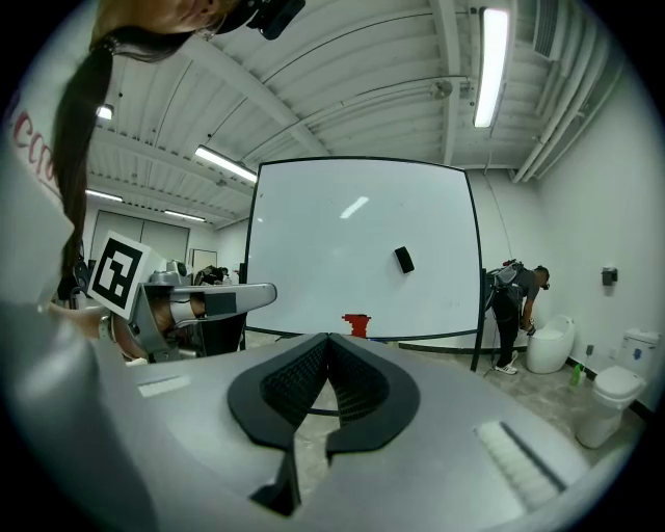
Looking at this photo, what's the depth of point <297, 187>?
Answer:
66.8 centimeters
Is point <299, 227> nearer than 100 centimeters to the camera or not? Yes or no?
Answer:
yes
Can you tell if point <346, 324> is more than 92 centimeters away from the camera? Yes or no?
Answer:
no
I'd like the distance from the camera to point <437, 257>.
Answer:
60.6 centimeters
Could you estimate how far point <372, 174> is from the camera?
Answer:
65.0 centimeters
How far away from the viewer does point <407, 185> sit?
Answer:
63.6 centimeters
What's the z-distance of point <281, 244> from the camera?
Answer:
65.4 centimeters
